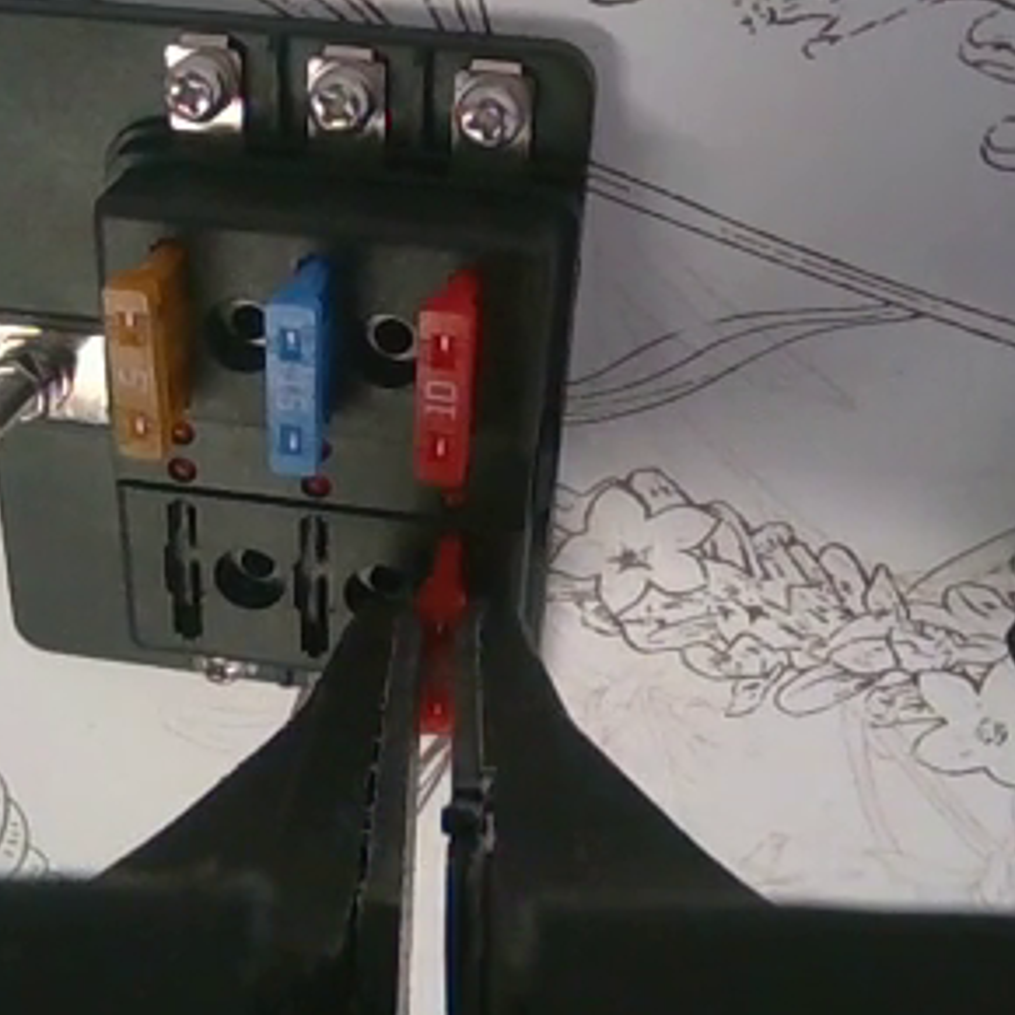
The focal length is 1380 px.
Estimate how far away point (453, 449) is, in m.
0.145
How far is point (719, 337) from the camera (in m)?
0.155
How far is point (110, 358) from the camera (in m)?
0.143
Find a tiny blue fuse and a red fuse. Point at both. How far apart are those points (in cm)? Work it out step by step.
Tiny blue fuse: pixel (295, 316), depth ≈ 13.6 cm
Red fuse: pixel (453, 316), depth ≈ 13.5 cm
Offset in the image plane ≈ 1.6 cm
Depth offset = 13.6 - 13.5 = 0.1 cm
Total distance = √(offset in the image plane² + depth offset²) = √(1.6² + 0.1²) = 1.6 cm
